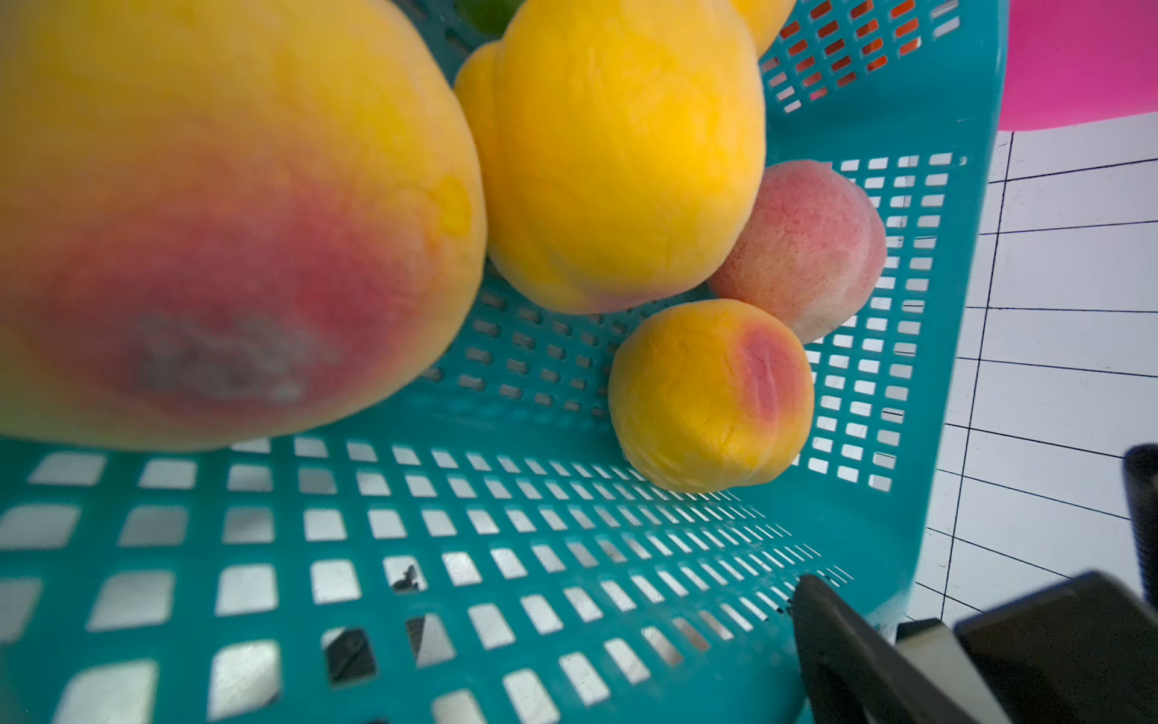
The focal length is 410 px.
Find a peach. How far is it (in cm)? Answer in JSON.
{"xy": [709, 388], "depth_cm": 11.2}
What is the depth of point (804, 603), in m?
0.086
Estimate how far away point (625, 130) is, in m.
0.071
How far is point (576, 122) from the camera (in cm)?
7.2
